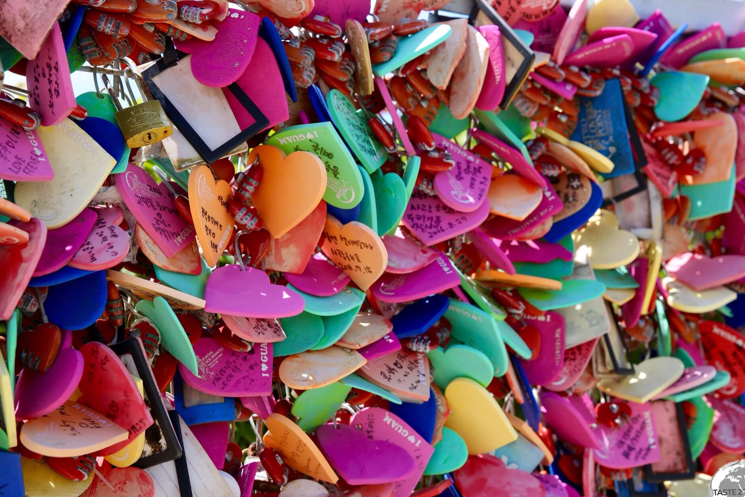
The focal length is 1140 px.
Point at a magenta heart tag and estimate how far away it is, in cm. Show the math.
Position in the image: (249, 294)
Edges: (206, 285), (305, 306)
Size in pixels = sqrt((305 - 206)^2 + (306 - 285)^2) = 101 px
Physical size: about 8.0 cm
Depth = focal length * physical size / size in pixels = 1140 * 8.0 / 101 = 90.3 cm
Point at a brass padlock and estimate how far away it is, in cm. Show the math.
Position in the image: (140, 114)
Edges: (123, 57), (152, 143)
Size in pixels = sqrt((152 - 123)^2 + (143 - 57)^2) = 91 px
Physical size: about 6.9 cm
Depth = focal length * physical size / size in pixels = 1140 * 6.9 / 91 = 86.4 cm
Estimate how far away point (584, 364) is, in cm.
118.4
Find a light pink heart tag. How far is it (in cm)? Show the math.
Position in the image: (50, 79)
Edges: (51, 124), (53, 25)
Size in pixels = sqrt((53 - 51)^2 + (124 - 25)^2) = 99 px
Physical size: about 7.2 cm
Depth = focal length * physical size / size in pixels = 1140 * 7.2 / 99 = 82.9 cm
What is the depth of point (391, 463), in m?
0.996
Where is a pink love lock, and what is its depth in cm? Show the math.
Position in the image: (363, 456)
Edges: (317, 438), (410, 474)
Size in pixels = sqrt((410 - 317)^2 + (474 - 438)^2) = 100 px
Physical size: about 8.8 cm
Depth = focal length * physical size / size in pixels = 1140 * 8.8 / 100 = 100.3 cm
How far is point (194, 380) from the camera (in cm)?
92.2
